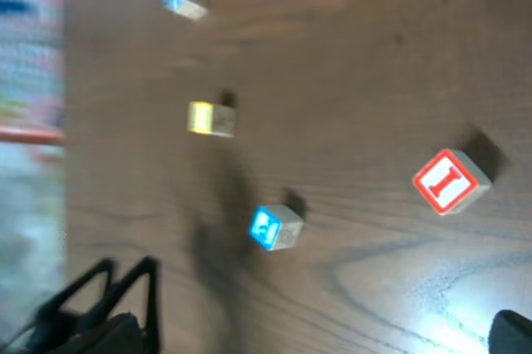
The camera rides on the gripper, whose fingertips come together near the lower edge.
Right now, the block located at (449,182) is 157 millimeters from the gripper tips.
